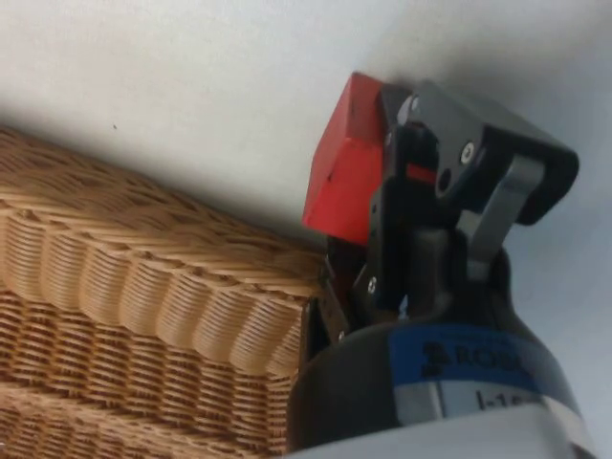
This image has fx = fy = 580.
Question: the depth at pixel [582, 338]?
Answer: 14.2 in

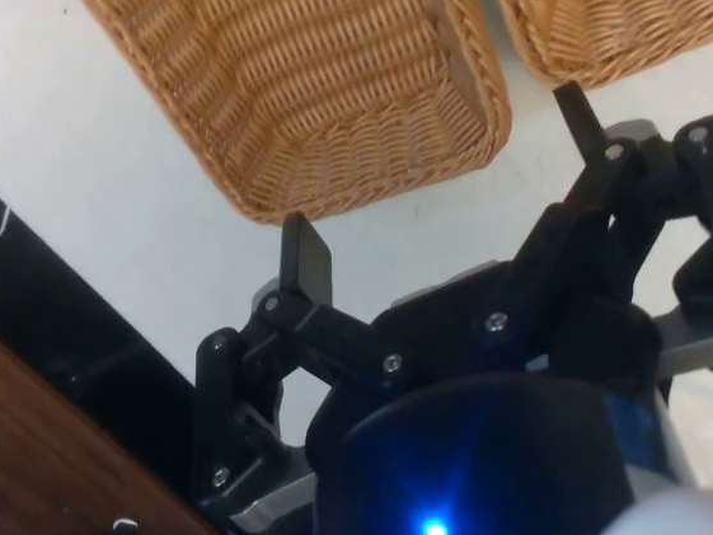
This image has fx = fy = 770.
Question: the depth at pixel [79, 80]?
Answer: 21.3 in

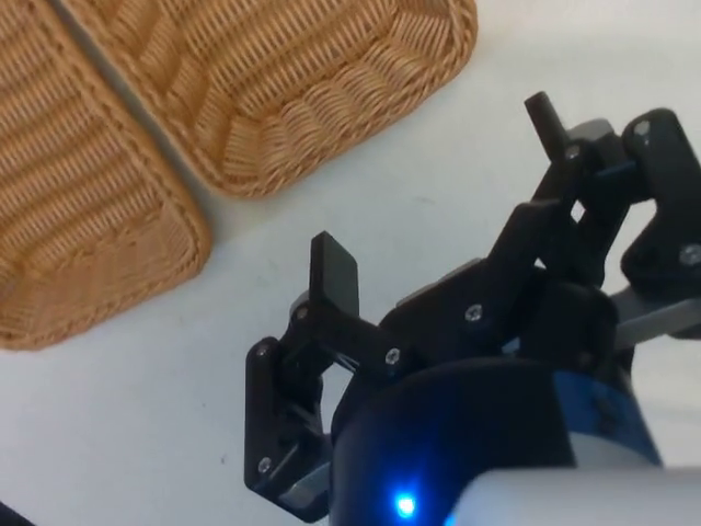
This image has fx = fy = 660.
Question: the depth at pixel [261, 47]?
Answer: 16.6 in

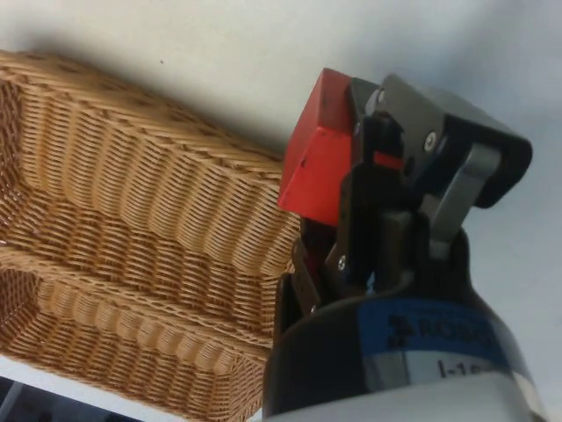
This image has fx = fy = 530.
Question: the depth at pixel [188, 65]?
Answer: 14.0 in

